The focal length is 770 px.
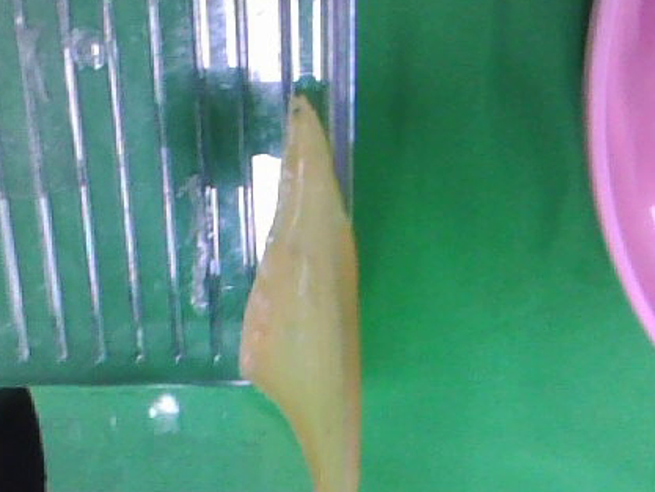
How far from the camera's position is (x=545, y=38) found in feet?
0.617

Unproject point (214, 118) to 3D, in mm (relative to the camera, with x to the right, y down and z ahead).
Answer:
(-29, -33, 198)

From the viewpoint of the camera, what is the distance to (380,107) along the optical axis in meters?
0.196

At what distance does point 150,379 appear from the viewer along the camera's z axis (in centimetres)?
22.3

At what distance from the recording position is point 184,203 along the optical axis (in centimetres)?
20.6

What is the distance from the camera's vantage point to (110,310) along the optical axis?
217 millimetres

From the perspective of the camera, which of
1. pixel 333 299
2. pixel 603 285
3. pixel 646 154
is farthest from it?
pixel 603 285

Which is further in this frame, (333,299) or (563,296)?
(563,296)

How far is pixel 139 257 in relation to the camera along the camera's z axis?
0.211 metres

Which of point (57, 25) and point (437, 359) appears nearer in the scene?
point (57, 25)

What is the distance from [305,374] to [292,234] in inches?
1.37

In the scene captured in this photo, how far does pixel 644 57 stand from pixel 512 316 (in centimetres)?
7.6

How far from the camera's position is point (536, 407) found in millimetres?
223

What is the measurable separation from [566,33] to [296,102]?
6.8cm

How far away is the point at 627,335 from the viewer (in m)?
0.214

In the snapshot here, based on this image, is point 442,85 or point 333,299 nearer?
point 333,299

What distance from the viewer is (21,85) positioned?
198 mm

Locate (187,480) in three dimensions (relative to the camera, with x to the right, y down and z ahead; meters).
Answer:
(-0.033, 0.055, 0.186)

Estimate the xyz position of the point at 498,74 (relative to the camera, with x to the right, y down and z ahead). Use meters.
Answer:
(0.043, -0.043, 0.192)

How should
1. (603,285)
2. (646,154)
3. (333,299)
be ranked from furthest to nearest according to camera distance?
(603,285) > (646,154) > (333,299)

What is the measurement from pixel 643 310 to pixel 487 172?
0.052 metres

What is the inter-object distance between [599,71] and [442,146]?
4.9 cm

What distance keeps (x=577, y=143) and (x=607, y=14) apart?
0.047 metres
